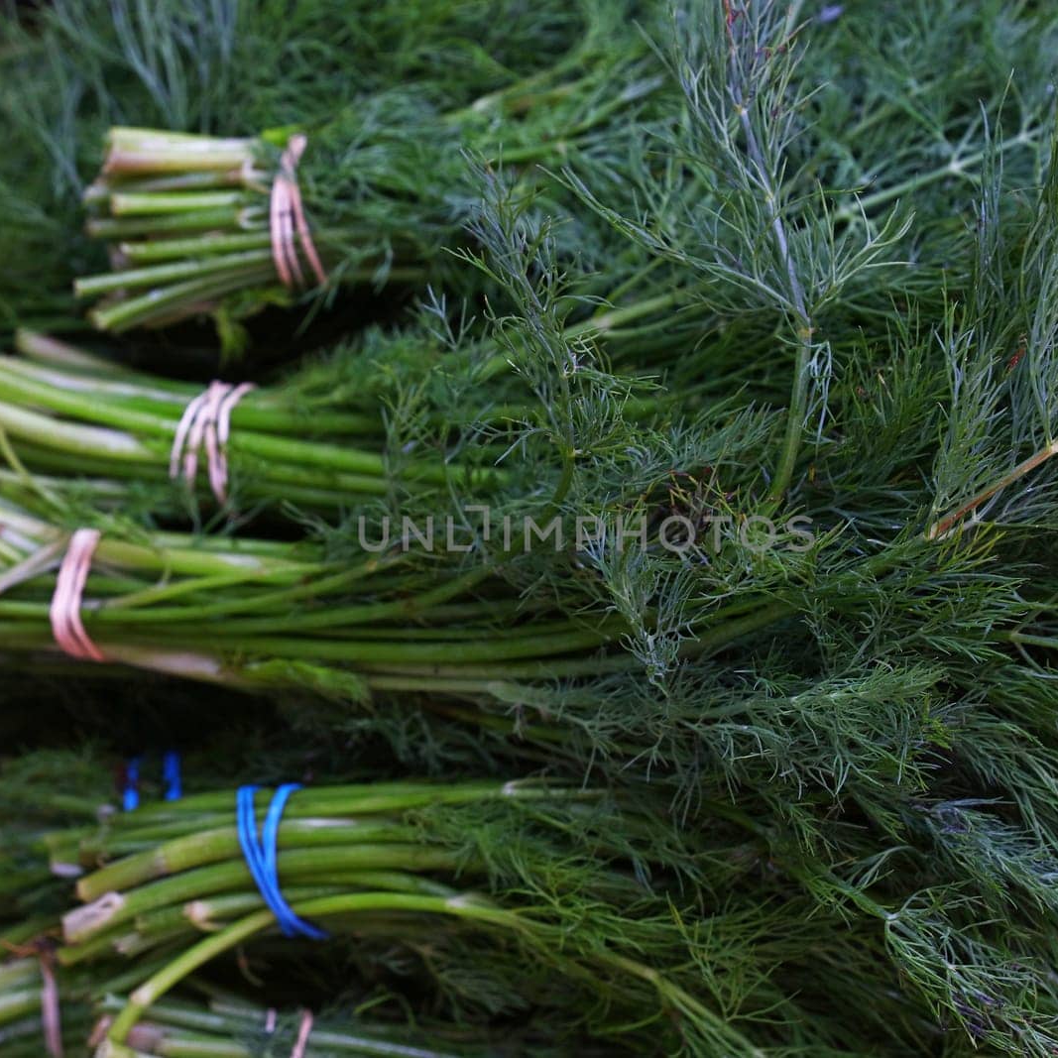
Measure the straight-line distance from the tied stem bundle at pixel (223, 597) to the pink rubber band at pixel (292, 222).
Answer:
9.1 centimetres
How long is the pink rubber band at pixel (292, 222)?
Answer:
3.5 centimetres
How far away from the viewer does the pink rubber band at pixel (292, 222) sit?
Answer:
37.8 centimetres
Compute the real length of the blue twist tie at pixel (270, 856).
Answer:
3.6 centimetres
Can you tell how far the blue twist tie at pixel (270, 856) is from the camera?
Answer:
36.2 centimetres
